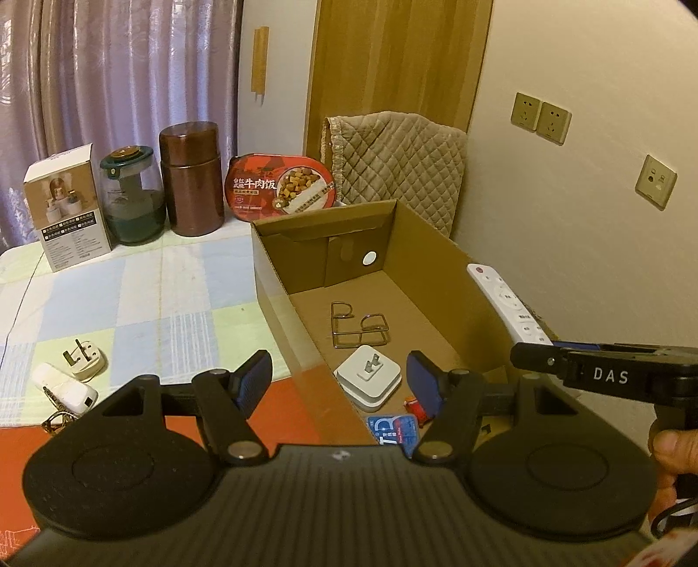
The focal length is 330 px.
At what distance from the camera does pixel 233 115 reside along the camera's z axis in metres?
1.256

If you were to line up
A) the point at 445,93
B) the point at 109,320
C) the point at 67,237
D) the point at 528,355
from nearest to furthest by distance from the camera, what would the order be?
the point at 528,355 → the point at 109,320 → the point at 67,237 → the point at 445,93

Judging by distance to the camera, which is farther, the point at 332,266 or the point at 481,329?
the point at 332,266

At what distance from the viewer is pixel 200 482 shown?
0.156 ft

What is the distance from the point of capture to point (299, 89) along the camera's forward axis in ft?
2.128

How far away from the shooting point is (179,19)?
869 millimetres

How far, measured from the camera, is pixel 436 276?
16.77 inches

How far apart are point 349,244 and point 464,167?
657mm

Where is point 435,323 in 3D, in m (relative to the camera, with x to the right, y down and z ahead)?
(0.134, 0.066, 0.449)

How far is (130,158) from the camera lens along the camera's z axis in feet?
1.460

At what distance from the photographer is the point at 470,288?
372mm

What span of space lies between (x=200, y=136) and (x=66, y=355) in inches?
15.52

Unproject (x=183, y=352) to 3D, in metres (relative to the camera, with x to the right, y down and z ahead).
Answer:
(-0.199, 0.095, 0.371)

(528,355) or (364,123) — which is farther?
(364,123)

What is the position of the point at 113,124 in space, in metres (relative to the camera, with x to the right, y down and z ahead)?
(-0.971, -0.654, 1.025)

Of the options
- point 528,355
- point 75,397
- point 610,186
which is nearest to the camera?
point 528,355

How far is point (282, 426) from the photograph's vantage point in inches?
12.48

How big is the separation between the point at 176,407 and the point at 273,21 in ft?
3.266

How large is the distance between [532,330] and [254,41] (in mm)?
1070

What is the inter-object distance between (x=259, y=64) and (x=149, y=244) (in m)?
0.666

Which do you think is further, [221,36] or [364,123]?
[221,36]

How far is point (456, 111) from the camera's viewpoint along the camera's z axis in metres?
0.802

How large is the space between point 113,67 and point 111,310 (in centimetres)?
117.8
